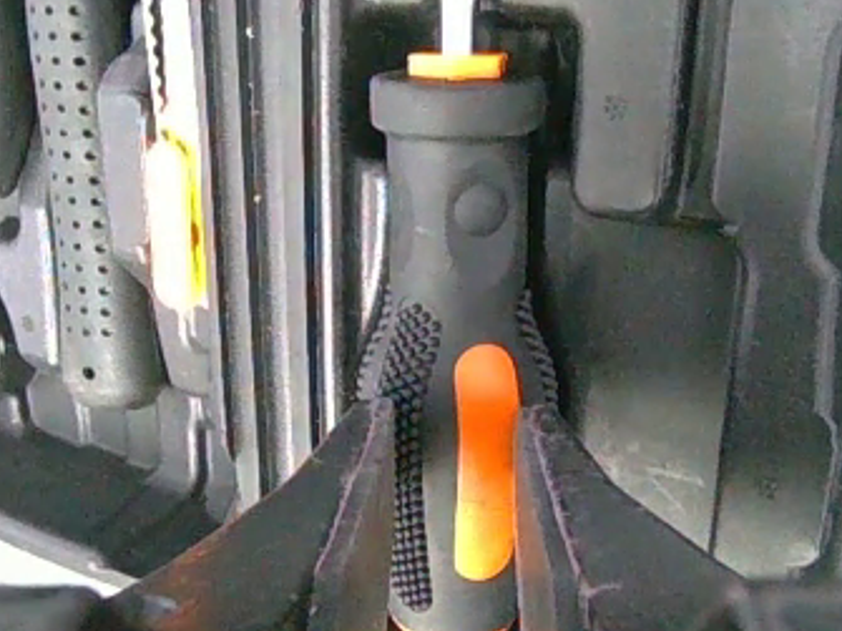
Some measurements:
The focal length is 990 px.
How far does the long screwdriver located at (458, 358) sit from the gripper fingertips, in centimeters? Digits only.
1.2
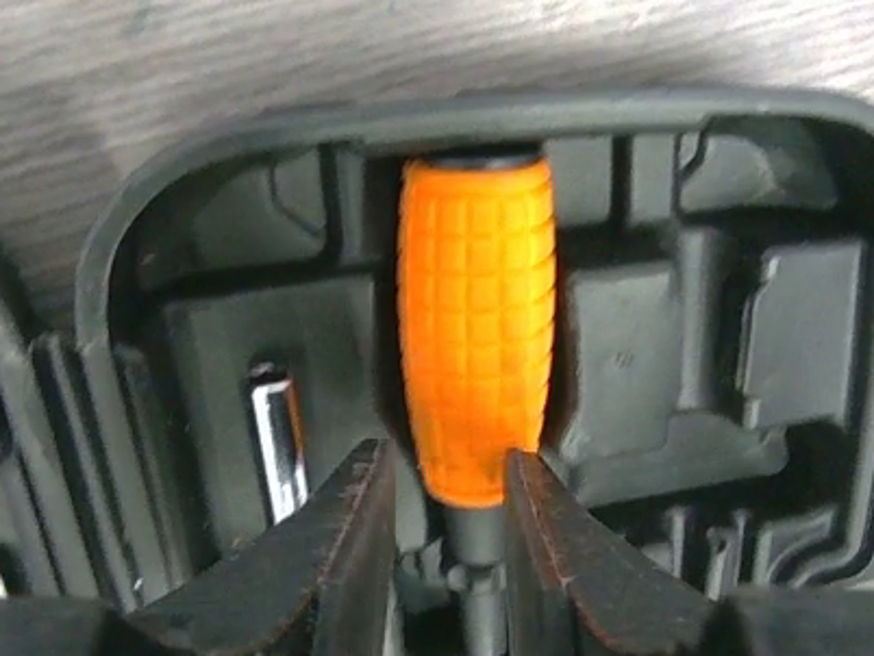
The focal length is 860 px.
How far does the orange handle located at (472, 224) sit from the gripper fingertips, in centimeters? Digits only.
4.3
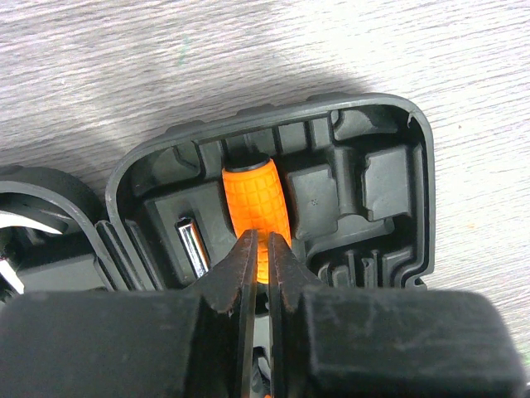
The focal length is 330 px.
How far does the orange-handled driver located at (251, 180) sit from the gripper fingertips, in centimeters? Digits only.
2.7
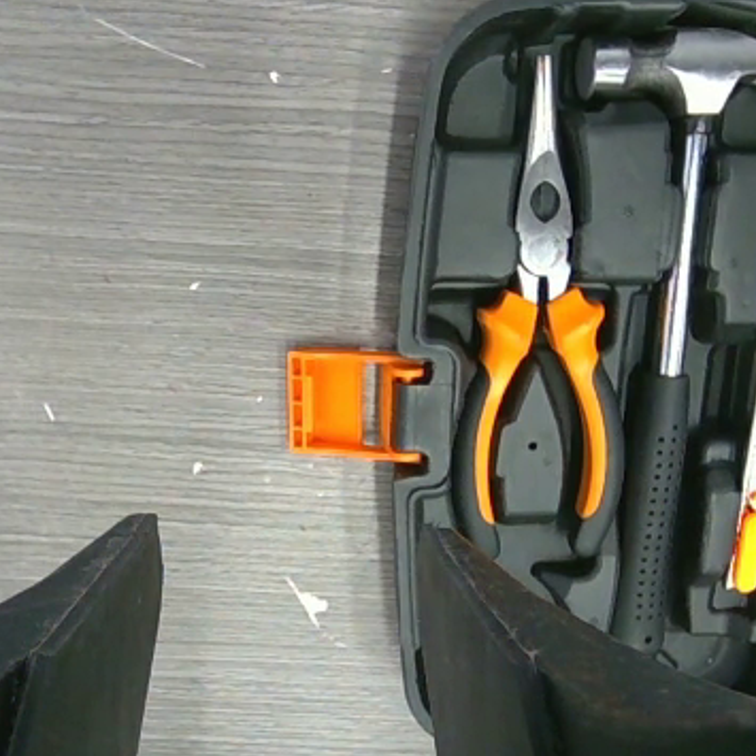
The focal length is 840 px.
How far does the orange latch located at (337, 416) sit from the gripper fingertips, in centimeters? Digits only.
15.1
